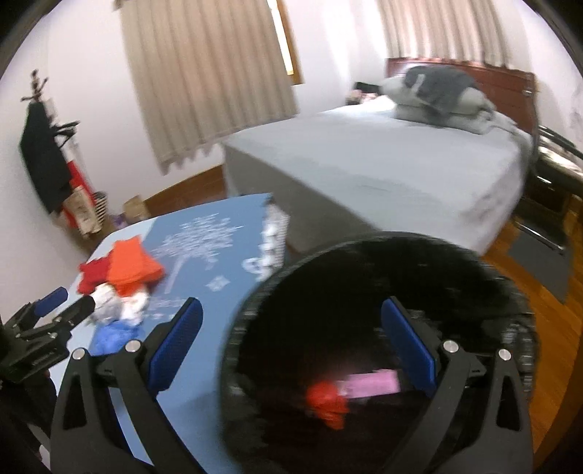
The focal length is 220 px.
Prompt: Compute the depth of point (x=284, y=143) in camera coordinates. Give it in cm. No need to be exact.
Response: Approximately 102 cm.

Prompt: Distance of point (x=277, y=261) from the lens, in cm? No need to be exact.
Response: Point (x=277, y=261) sits about 39 cm away.

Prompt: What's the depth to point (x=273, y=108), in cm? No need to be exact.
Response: Close to 202 cm.

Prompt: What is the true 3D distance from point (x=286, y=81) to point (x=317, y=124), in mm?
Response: I get 1142 mm.

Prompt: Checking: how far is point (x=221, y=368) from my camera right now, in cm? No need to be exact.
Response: 19 cm or so.

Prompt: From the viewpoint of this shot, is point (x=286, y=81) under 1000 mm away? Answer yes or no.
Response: No.

